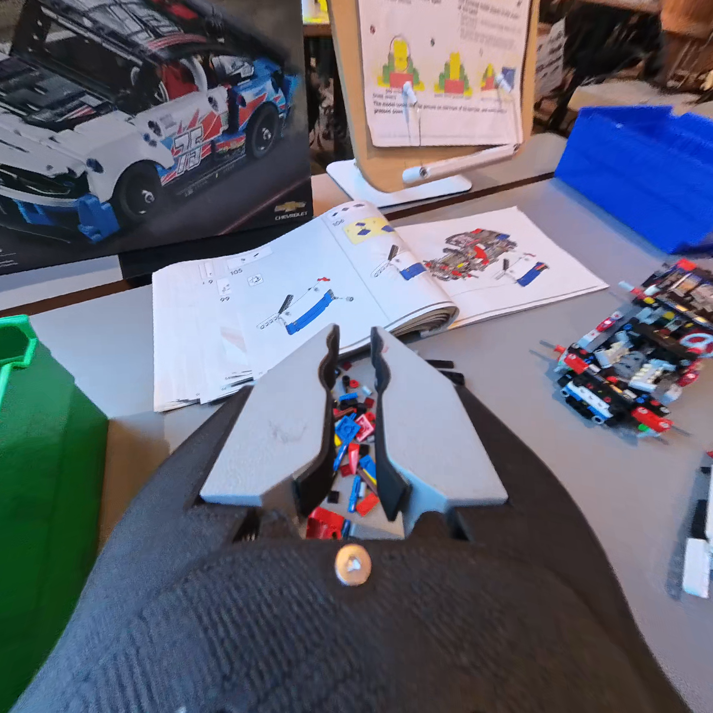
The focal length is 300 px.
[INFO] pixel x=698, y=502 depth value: 22.7 cm
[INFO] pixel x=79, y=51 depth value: 24.3 cm
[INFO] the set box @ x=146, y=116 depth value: 28.7 cm
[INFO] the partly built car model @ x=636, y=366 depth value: 26.8 cm
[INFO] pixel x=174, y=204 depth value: 34.9 cm
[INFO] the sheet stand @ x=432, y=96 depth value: 36.7 cm
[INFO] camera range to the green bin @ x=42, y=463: 15.7 cm
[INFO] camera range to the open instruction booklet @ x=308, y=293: 31.5 cm
